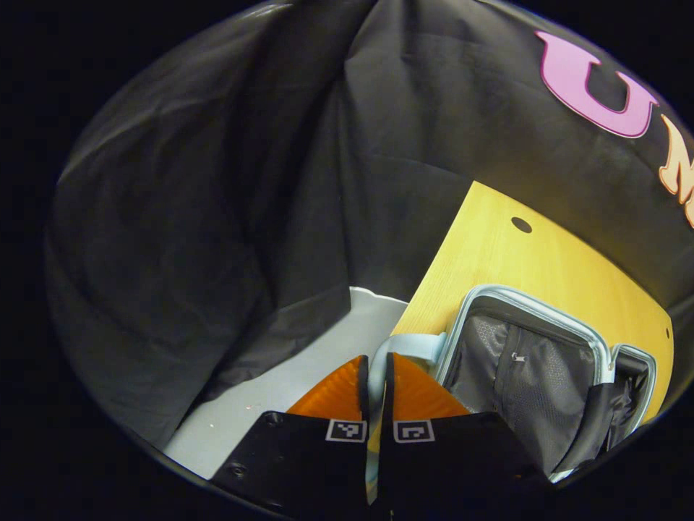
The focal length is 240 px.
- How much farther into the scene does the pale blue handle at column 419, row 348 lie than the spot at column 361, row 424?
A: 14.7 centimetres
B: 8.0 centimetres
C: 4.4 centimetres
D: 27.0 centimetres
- B
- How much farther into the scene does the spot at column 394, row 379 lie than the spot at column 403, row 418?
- 3.1 centimetres
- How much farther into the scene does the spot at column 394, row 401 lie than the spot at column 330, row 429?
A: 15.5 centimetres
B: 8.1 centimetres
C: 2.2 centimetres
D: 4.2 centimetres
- C
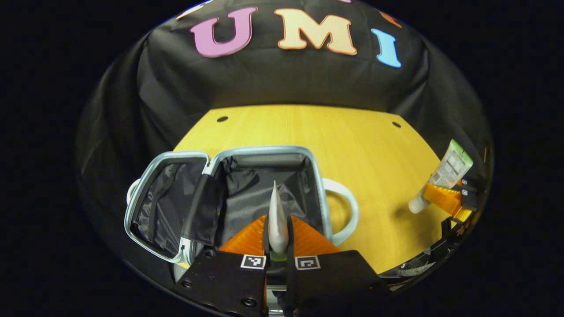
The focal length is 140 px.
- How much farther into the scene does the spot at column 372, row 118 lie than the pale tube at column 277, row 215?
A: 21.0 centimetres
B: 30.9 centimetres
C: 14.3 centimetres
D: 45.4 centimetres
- D
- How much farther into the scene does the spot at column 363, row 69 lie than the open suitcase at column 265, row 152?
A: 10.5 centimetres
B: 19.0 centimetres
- A
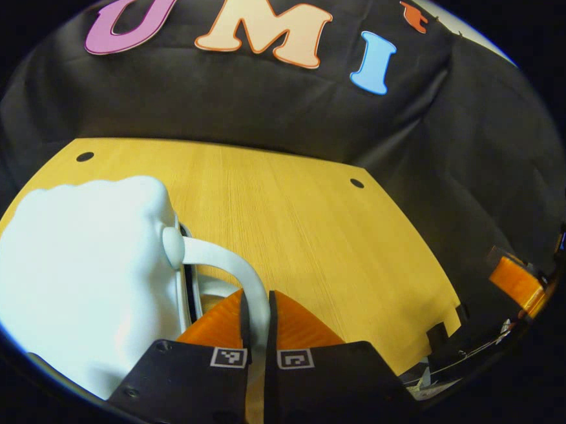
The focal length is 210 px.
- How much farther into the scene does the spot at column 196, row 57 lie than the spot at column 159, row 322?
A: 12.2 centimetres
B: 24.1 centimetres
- B
